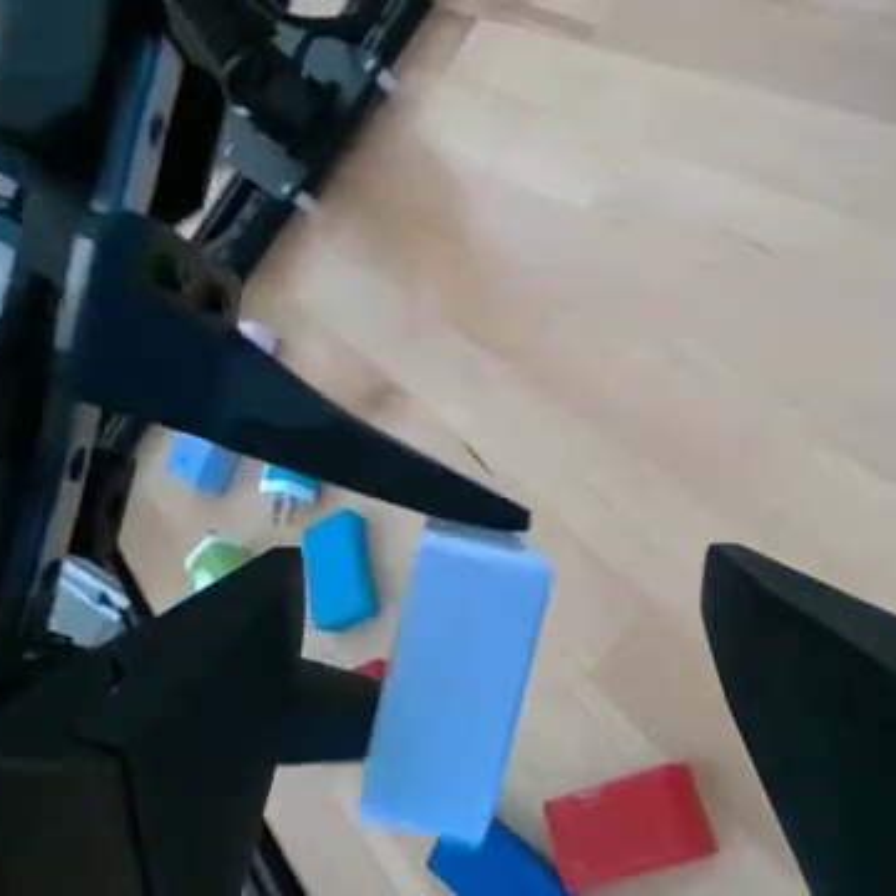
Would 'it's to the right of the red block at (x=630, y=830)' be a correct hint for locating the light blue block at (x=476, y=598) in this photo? no
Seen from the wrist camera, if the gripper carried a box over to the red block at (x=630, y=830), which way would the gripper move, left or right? right
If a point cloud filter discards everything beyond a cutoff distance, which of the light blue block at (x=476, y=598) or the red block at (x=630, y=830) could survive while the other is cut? the light blue block
